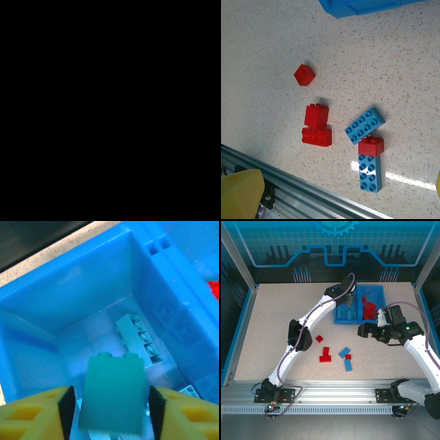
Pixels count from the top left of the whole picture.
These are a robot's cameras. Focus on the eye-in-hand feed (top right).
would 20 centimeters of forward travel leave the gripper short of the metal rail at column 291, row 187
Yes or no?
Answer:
Yes.
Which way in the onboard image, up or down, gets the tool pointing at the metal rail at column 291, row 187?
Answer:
Down.
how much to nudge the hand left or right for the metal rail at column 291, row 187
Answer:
Left 13.8 centimeters.
